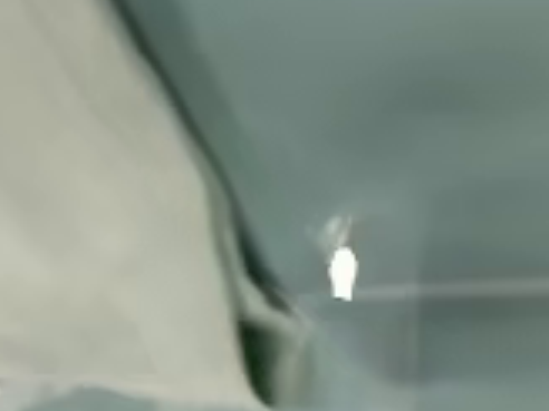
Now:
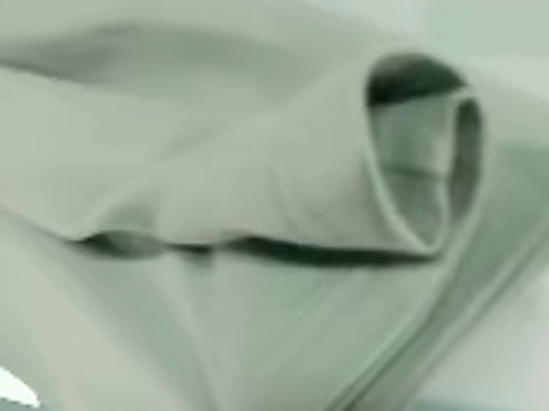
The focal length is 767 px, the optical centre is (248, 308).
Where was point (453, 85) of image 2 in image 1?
out of view
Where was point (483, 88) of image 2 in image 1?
out of view
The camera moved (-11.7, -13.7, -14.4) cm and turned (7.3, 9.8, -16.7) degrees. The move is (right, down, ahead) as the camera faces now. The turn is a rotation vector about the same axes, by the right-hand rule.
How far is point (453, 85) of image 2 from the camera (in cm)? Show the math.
Match in image 1: out of view, so can't triangulate
Depth by eye ≈ 22.0 cm
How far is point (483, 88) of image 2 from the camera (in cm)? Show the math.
Match in image 1: out of view, so can't triangulate
Depth by eye ≈ 21.7 cm
